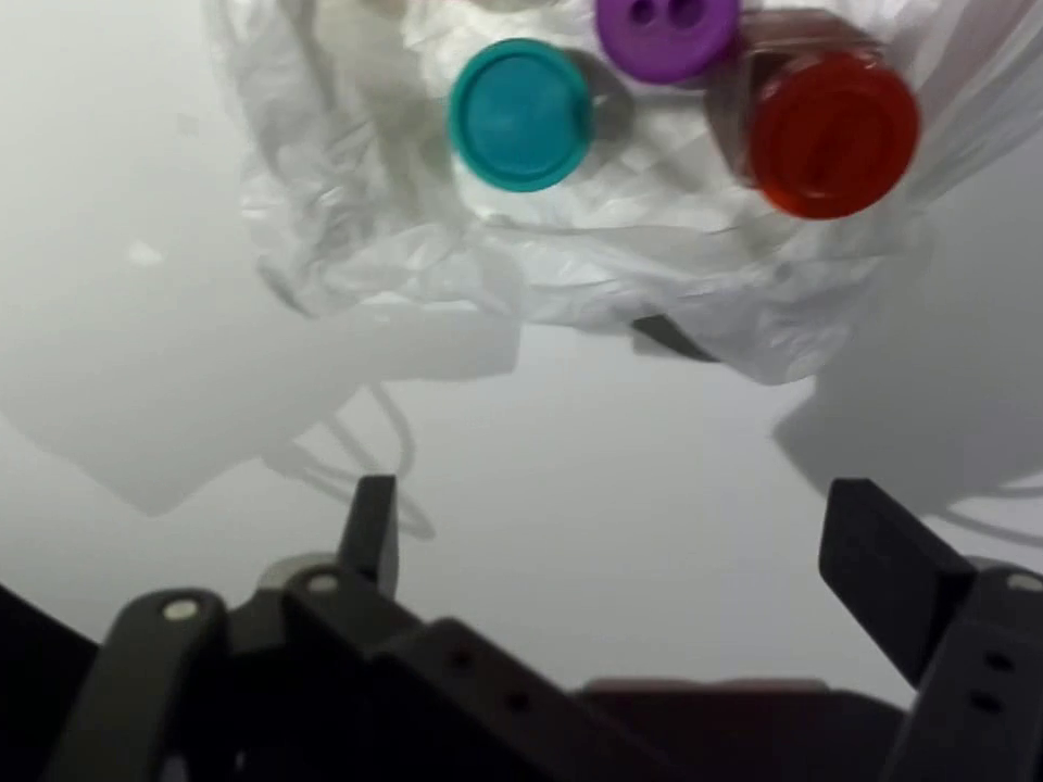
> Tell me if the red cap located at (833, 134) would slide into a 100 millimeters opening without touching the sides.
yes
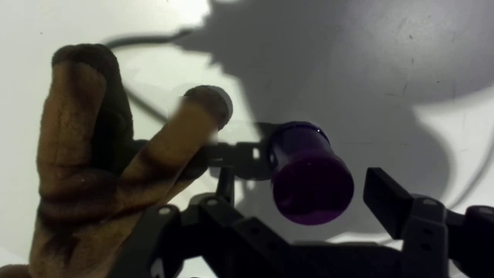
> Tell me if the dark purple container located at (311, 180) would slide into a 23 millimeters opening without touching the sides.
no
